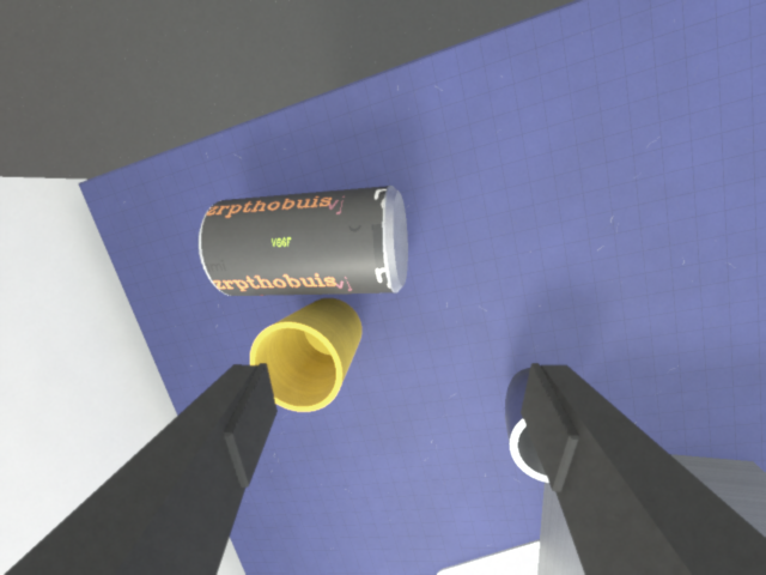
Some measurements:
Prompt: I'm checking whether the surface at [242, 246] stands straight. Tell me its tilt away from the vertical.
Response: roughly 81°

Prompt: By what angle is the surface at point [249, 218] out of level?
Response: roughly 39°

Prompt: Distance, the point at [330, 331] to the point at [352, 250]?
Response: roughly 5.6 cm

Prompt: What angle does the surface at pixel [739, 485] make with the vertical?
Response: roughly 0°

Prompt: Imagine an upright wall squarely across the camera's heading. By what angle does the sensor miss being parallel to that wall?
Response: roughly 71°

